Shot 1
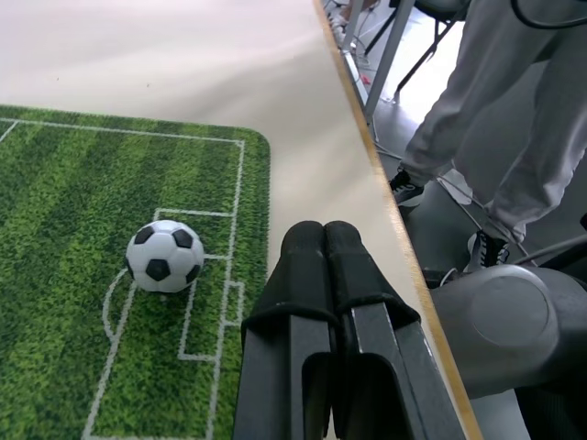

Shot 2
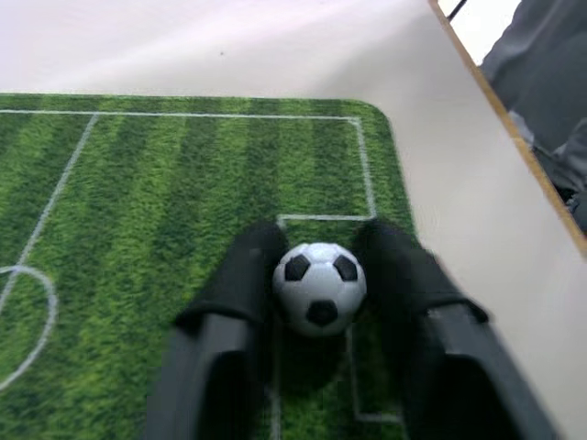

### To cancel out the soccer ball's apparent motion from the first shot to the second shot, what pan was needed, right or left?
right

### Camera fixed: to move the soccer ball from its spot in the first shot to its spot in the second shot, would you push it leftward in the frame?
no

